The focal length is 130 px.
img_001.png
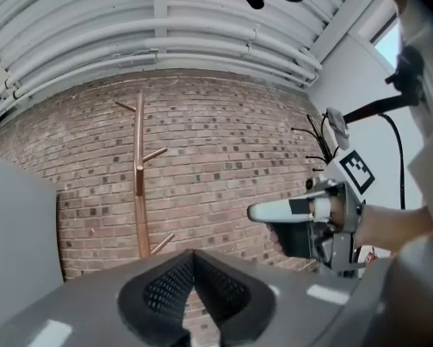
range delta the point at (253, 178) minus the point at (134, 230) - 30 centimetres
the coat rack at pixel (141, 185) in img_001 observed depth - 29 centimetres
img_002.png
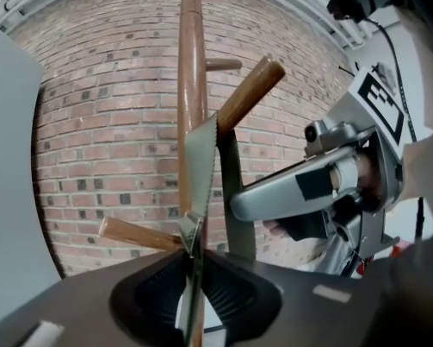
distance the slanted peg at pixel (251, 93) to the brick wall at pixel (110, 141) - 48 centimetres
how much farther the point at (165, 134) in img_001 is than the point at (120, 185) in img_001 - 18 centimetres
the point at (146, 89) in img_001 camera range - 86 centimetres
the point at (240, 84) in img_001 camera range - 118 centimetres
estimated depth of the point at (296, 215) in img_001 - 14 centimetres
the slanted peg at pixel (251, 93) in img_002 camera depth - 10 centimetres
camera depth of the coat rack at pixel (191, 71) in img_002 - 13 centimetres
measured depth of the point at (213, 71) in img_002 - 47 centimetres
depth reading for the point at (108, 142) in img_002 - 36 centimetres
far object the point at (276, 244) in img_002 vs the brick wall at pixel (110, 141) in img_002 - The point at (276, 244) in img_002
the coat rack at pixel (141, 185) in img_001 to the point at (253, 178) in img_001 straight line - 69 centimetres
